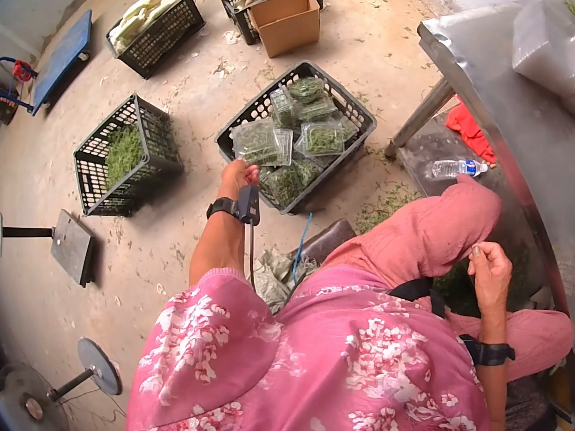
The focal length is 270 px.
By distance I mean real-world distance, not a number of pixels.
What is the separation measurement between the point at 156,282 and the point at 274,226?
0.73 metres

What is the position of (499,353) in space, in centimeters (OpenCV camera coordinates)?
(30.0, 21.6, 26.2)

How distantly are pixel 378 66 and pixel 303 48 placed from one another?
14.63 inches

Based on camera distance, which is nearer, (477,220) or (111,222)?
(477,220)

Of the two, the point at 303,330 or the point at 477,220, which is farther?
the point at 477,220

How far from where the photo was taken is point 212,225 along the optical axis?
39.9cm

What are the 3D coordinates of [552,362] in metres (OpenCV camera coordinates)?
(0.434, 0.275, 0.230)

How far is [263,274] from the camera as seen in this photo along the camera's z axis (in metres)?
0.66

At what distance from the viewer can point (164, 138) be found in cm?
112.3

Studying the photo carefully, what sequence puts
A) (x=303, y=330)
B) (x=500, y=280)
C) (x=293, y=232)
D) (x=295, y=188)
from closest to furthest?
(x=303, y=330) < (x=500, y=280) < (x=295, y=188) < (x=293, y=232)

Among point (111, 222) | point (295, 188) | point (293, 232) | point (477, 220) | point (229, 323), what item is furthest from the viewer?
point (111, 222)

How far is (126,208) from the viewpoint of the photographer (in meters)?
1.21

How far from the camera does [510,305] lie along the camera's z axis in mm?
834

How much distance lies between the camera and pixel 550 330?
248 mm

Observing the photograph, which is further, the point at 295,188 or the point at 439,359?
the point at 295,188

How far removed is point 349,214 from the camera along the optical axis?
1.09 metres

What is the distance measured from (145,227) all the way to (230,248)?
1.11 m

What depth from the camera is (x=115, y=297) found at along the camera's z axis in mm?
1318

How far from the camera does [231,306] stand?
23.3 cm

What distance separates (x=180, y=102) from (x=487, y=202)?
4.429 feet

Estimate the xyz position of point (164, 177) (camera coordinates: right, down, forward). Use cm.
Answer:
(-59.7, -16.9, 117.3)

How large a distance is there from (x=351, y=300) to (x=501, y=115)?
0.34 m

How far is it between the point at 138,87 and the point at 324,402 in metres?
1.65
